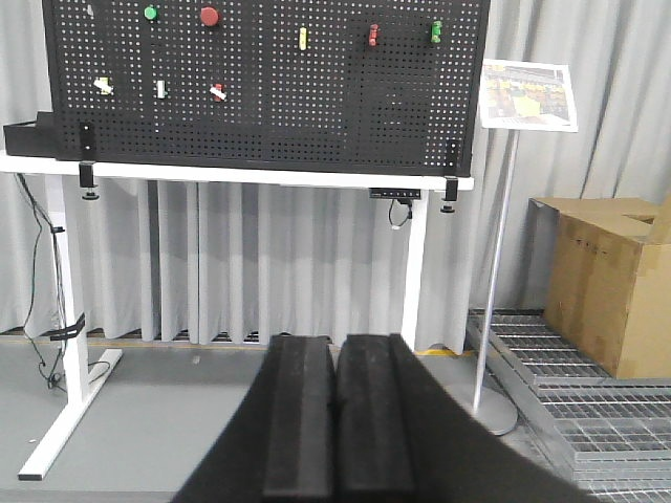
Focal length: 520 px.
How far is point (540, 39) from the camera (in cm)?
193.9
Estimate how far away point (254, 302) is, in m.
2.105
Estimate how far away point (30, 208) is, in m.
1.911
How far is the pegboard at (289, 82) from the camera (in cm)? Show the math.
Physical size ≈ 97.7 cm
Opposite edges: (50, 76), (477, 88)
Apparent size = √((477 − 50)² + (88 − 76)²) = 427 px
Distance from the camera = focal length × physical size / apparent size = 520 × 97.7 / 427 = 119.0 cm
